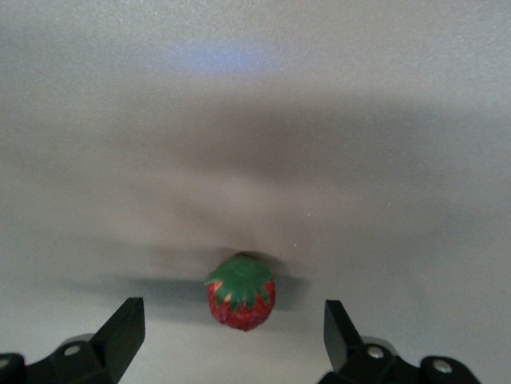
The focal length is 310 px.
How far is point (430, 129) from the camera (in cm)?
12.6
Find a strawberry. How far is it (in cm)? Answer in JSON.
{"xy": [240, 286], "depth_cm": 13.4}
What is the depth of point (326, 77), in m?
0.119
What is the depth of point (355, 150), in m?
0.130
